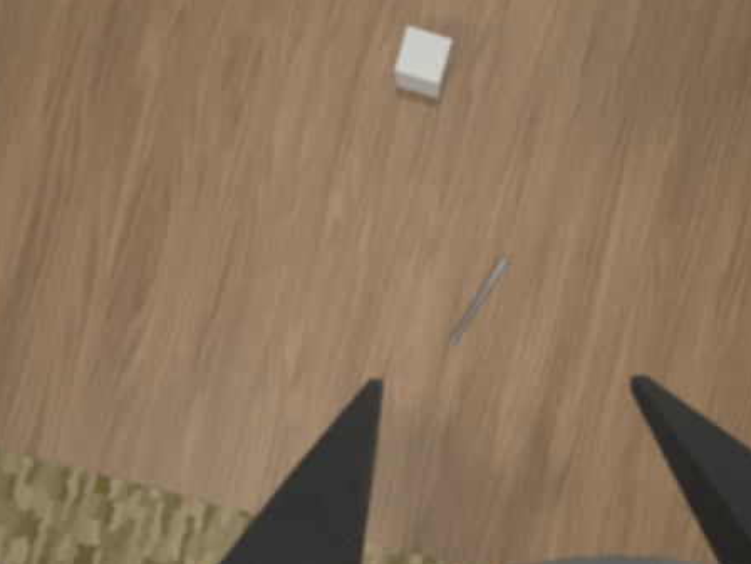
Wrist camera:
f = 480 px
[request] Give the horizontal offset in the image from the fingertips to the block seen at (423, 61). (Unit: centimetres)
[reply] Roughly 2.8 cm left.
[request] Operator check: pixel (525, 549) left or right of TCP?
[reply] For pixel (525, 549), it's right.
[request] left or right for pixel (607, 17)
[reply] My answer: right.
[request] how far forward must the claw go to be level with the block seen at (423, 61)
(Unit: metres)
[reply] Around 0.200 m to go.
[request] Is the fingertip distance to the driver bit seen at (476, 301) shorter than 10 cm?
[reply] No
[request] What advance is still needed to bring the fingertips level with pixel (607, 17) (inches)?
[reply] 9.5 in more.
